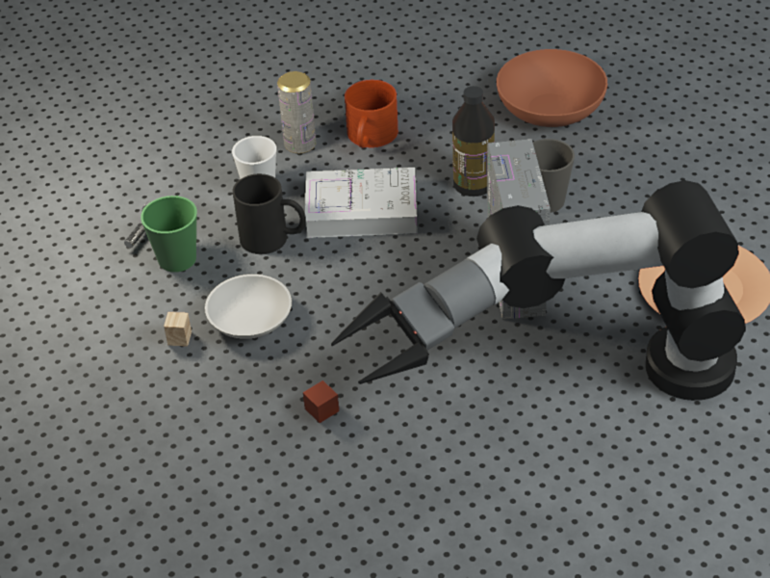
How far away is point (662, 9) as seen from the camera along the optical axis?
282.1cm

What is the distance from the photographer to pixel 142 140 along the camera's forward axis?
2614mm

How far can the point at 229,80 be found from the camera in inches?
107.22

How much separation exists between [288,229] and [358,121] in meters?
0.256

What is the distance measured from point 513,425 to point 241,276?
0.479 meters

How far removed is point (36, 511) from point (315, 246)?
2.010ft

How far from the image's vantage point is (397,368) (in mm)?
2011

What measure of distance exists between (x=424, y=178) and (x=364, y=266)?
223 millimetres

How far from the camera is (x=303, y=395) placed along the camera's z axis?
2146mm

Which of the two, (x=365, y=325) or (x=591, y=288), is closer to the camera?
(x=365, y=325)

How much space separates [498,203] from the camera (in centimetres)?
218.7

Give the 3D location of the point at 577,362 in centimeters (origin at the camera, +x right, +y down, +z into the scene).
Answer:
(27.2, 10.4, 220.8)

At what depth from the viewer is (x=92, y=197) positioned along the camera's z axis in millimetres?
2512

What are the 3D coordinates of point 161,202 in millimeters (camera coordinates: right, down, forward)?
(-340, -131, 2365)

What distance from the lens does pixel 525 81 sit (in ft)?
8.709

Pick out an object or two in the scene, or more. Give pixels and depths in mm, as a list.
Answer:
- cube [320,402]: 2129 mm
- bowl [248,305]: 2314 mm

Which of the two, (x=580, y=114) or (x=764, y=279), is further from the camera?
(x=580, y=114)
